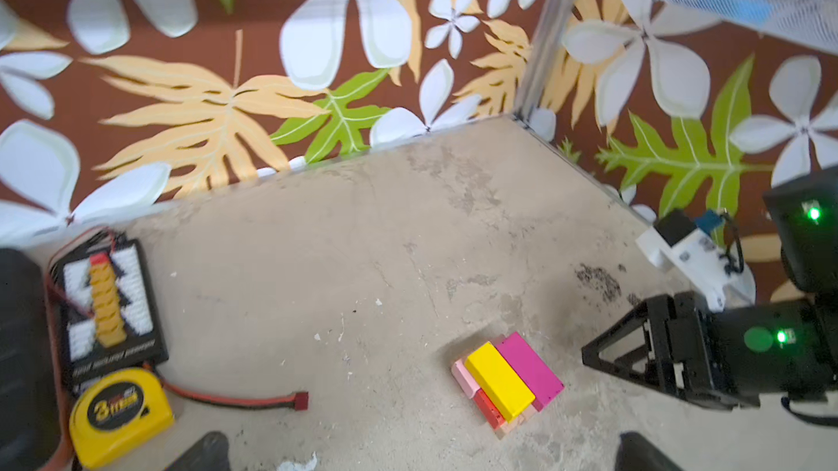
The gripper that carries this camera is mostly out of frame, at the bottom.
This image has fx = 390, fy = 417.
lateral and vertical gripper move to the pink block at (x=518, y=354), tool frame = Right: 9.0 cm, down: 15.8 cm
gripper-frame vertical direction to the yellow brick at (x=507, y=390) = Down
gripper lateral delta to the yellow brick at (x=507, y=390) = Right: 7.4 cm
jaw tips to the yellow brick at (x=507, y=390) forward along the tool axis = 17.5 cm
